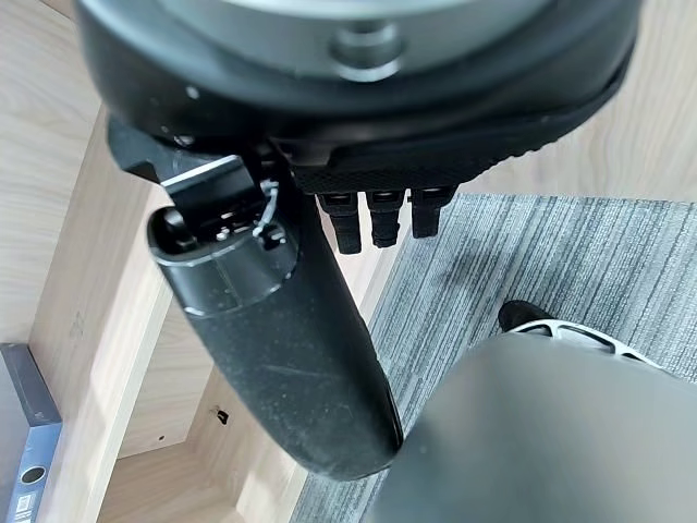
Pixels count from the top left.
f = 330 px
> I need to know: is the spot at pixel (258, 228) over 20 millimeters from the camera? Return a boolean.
true
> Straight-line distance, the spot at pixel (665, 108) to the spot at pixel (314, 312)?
356 millimeters
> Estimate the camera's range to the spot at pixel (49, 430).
416 millimeters
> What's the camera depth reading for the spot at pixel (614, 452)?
98 millimeters
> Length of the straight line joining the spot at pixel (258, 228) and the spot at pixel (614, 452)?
120 millimeters
